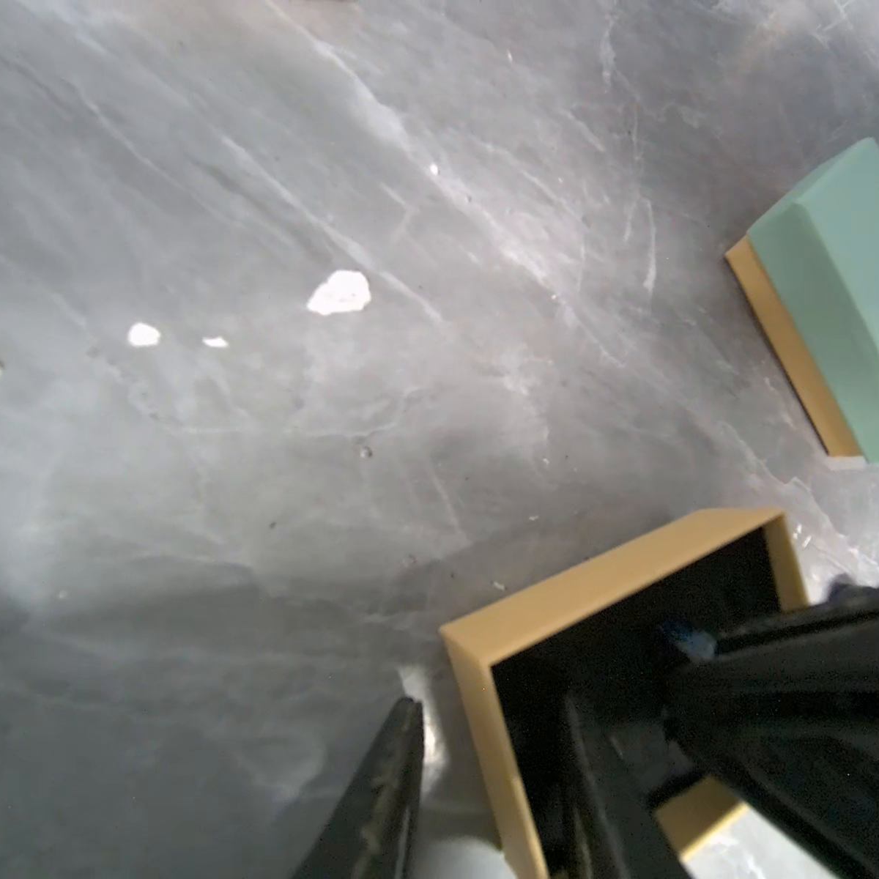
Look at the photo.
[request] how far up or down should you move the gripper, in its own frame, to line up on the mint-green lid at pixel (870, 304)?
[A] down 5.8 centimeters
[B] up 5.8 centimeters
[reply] B
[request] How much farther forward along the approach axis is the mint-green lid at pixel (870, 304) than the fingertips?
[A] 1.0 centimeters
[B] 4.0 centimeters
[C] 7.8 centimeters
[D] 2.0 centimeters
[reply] C
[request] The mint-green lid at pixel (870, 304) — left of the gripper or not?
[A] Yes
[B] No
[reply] B
